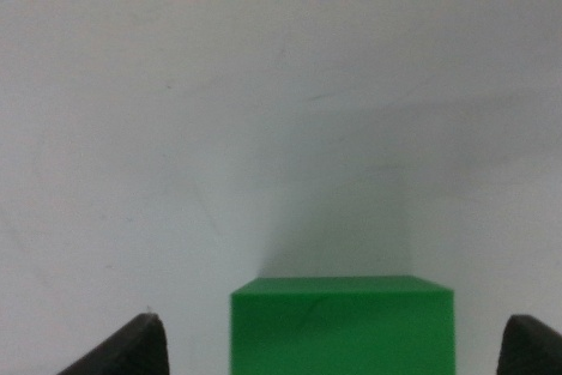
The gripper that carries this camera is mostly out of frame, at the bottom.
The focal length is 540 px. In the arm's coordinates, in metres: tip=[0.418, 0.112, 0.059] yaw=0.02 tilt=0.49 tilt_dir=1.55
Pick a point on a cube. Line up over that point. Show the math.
Cube: pixel (339, 352)
Spot straight below the gripper: (327, 364)
Offset right in the picture: about 0.002 m
Offset up in the picture: about 0.003 m
Picture right, in the arm's axes = (cos(yaw), sin(yaw)) = (cos(0.02), sin(0.02)) = (1.000, 0.020)
Picture up, in the arm's axes = (-sin(yaw), cos(yaw)) = (-0.020, 1.000)
Move = offset right * picture right + offset up * picture up = 0.002 * (1.000, 0.020) + 0.003 * (-0.020, 1.000) = (0.002, 0.003) m
Target = tip + move = (0.418, 0.112) + (0.002, 0.003) = (0.420, 0.115) m
Length of the move = sqrt(0.002^2 + 0.003^2) = 0.004 m
Lined up to begin with (within 0.02 m)? 0.004 < 0.02, so yes
